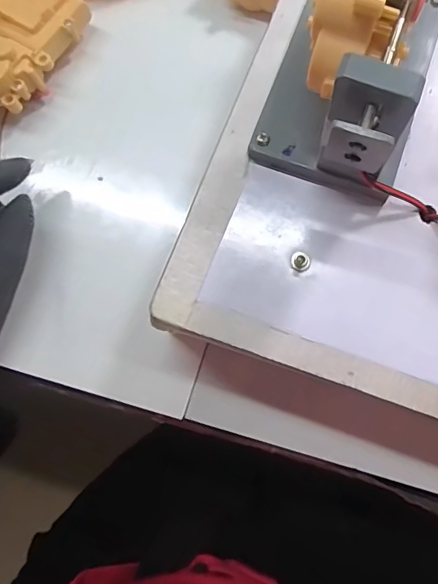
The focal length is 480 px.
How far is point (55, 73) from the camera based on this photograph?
1.026 feet

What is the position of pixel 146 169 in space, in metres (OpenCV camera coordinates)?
(-0.045, -0.078, 0.304)

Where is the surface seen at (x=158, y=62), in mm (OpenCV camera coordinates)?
(-40, -152, 307)

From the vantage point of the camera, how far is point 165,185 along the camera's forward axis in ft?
0.999

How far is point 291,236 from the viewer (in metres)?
0.218

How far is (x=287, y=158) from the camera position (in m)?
0.215

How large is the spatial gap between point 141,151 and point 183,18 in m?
0.102

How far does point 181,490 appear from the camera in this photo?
44.0 centimetres

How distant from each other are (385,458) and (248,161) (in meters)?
0.181

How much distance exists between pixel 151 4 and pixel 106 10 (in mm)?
30

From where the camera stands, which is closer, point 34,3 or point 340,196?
point 340,196

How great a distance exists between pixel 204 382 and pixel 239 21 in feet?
0.789

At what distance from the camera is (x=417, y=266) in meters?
0.210

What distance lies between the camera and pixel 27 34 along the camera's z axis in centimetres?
29.0

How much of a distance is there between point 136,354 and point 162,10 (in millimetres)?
229

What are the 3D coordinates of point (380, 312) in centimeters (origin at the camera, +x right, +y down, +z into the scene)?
(7.1, 0.9, 21.0)

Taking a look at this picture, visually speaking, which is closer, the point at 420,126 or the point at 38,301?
the point at 420,126

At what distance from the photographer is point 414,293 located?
0.208 meters

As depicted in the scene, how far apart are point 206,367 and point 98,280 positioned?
8.0 cm

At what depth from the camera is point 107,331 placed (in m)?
0.292
